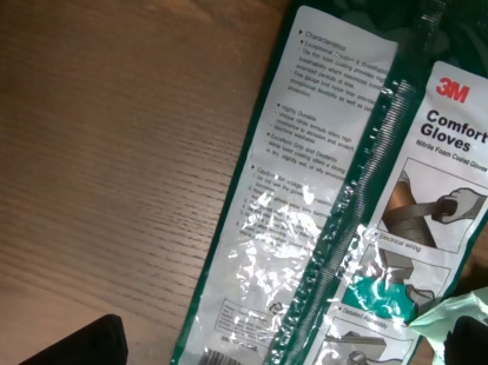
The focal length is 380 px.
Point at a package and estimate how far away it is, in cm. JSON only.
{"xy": [417, 78], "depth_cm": 18.5}
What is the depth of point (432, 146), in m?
0.189
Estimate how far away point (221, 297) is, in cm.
22.9
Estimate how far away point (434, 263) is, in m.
0.202
